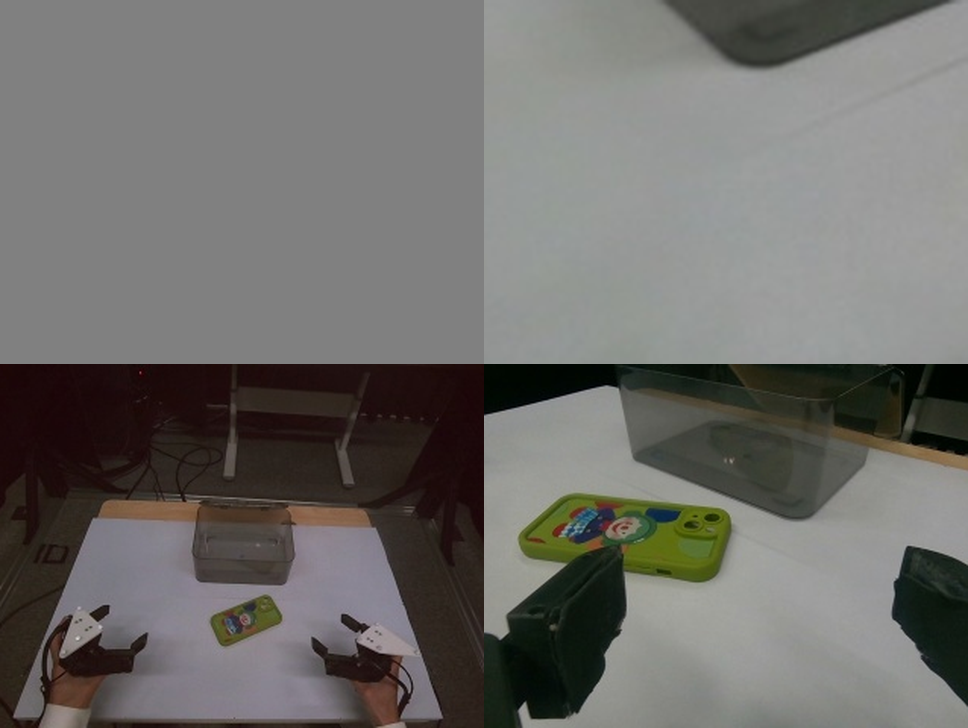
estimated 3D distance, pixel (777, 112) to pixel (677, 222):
71 mm
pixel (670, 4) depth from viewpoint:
342 mm
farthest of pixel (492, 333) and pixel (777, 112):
pixel (777, 112)
